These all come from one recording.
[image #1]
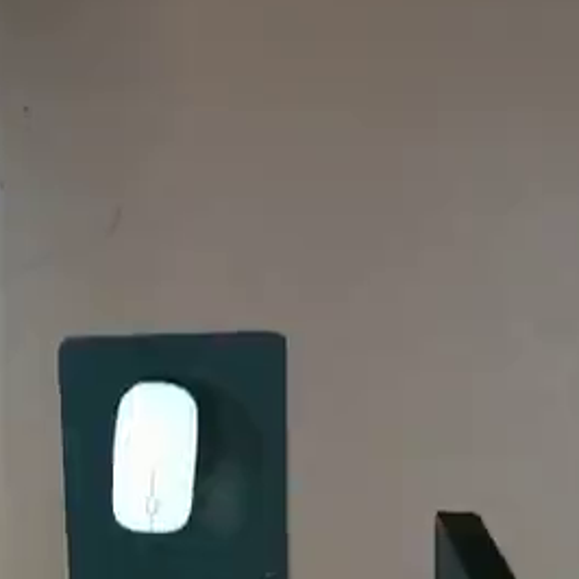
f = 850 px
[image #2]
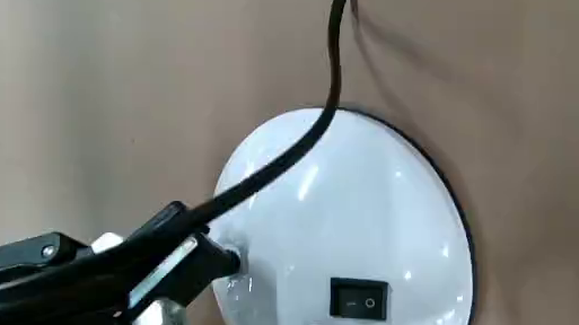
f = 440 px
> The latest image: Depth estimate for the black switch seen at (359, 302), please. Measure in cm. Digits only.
18.0
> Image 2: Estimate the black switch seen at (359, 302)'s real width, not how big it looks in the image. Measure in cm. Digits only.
1.7
